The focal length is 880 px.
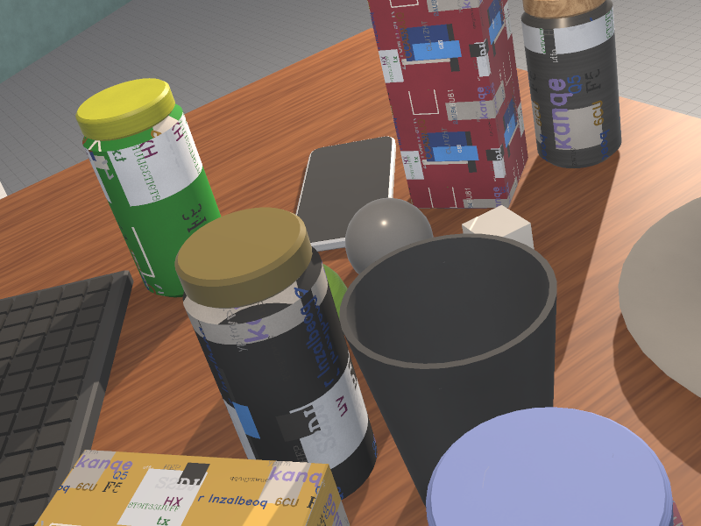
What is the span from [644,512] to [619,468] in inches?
0.69

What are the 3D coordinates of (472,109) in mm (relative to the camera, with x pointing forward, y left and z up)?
(581, -81, 102)

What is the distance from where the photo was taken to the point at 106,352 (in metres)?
0.563

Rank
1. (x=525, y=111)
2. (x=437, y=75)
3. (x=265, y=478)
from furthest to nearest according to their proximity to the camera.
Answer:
(x=525, y=111) > (x=437, y=75) > (x=265, y=478)

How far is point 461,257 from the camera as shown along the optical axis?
15.71 inches

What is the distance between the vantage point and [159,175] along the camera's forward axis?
22.16 inches

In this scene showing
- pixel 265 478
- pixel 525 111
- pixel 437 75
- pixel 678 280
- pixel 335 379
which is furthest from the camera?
pixel 525 111

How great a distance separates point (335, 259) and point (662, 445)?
26.9 cm

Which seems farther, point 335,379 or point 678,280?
point 678,280

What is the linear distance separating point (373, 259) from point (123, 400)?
176 mm

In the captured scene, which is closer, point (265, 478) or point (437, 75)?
point (265, 478)

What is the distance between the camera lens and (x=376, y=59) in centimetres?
91.0

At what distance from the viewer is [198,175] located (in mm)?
588

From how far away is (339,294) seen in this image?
509mm

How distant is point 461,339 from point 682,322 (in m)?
0.132

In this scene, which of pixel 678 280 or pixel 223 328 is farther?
pixel 678 280

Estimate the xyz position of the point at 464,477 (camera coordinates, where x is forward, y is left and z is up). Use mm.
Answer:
(276, -36, -67)

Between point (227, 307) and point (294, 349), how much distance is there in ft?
0.116

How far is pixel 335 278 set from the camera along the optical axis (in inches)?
20.25

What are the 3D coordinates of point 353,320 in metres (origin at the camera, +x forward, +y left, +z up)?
(0.375, -0.001, -0.025)

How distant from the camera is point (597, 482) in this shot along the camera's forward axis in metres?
0.263

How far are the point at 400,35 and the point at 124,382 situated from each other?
0.928 ft

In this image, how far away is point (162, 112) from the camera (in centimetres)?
55.5
